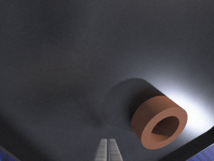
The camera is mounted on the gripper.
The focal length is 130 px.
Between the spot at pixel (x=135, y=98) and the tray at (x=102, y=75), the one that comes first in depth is the tray at (x=102, y=75).
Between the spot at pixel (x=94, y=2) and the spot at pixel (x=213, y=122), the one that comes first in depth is the spot at pixel (x=94, y=2).
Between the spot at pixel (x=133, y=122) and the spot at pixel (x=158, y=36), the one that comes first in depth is the spot at pixel (x=158, y=36).
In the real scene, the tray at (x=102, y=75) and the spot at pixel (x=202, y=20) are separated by 9 cm, point to point.
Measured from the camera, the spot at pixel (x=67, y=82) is 9 cm away.
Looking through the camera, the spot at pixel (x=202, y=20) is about 11 cm away.
